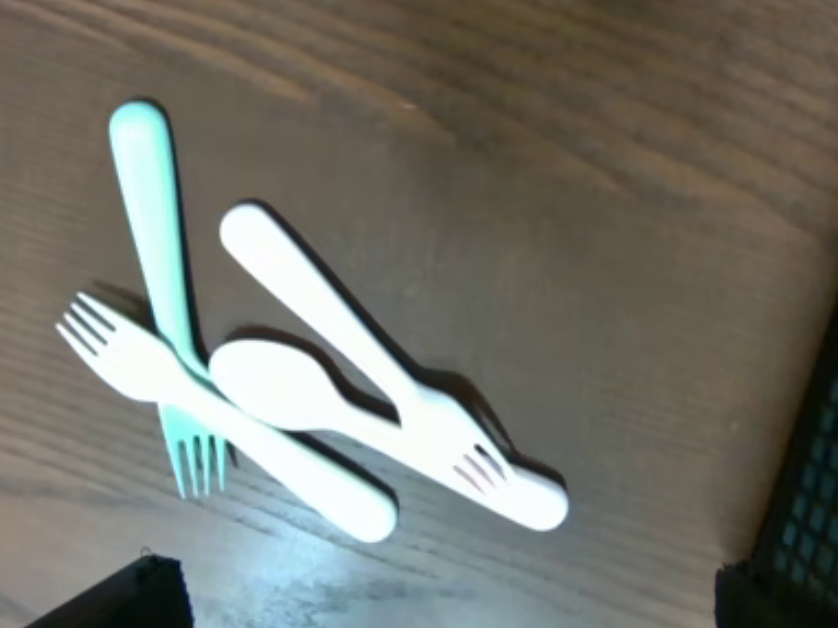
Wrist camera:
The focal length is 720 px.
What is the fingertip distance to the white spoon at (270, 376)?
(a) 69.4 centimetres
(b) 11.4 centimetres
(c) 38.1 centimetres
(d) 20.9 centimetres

(d) 20.9 centimetres

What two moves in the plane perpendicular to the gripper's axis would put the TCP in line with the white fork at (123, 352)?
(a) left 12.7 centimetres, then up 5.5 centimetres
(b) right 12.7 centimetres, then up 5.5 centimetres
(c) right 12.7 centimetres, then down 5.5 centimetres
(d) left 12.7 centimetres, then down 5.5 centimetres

(d) left 12.7 centimetres, then down 5.5 centimetres

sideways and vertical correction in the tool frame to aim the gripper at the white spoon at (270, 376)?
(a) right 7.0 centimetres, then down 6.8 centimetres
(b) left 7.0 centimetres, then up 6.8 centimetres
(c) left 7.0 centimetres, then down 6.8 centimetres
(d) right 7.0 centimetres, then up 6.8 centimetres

(c) left 7.0 centimetres, then down 6.8 centimetres

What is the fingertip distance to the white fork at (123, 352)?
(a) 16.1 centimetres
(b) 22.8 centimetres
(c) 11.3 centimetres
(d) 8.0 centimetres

(b) 22.8 centimetres

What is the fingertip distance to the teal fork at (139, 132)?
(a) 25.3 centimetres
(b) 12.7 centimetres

(a) 25.3 centimetres

